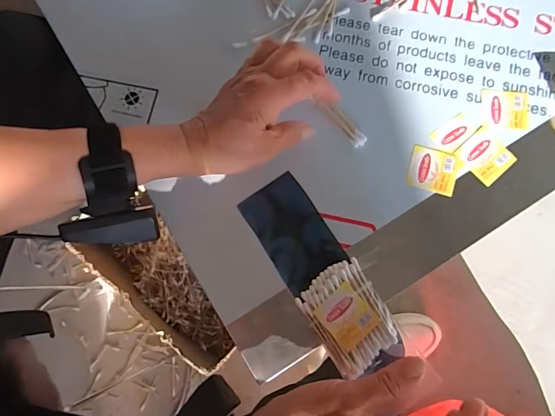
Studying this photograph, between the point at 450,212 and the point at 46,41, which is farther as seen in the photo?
the point at 46,41

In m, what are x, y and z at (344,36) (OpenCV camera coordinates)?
(0.067, -0.173, 0.397)

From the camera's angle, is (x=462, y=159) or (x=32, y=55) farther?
(x=32, y=55)

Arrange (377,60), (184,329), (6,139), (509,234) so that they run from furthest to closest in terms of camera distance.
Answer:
(509,234), (184,329), (377,60), (6,139)

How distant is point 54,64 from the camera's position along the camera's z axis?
0.433 m

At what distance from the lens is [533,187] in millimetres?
363

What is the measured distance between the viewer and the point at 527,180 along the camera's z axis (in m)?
0.365

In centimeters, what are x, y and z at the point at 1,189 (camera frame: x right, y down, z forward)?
(-17.2, -1.1, 24.7)

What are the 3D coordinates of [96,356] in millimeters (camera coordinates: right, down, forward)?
(-356, 294, 780)

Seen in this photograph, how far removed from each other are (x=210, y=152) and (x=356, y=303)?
0.174 m

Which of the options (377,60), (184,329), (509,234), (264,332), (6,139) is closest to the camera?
(6,139)

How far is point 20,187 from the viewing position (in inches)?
9.93

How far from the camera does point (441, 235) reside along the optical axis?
14.10 inches

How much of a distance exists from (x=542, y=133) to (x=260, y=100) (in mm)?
273

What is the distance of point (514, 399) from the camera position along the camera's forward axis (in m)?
0.734

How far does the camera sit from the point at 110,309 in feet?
2.582

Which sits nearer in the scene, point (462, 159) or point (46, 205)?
point (46, 205)

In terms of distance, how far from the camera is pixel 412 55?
0.392 m

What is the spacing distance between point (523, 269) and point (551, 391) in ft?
0.751

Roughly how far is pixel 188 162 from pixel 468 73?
286 millimetres

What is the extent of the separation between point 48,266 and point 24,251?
0.055m

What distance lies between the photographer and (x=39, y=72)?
0.429 metres

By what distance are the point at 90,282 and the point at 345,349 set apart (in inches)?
25.23
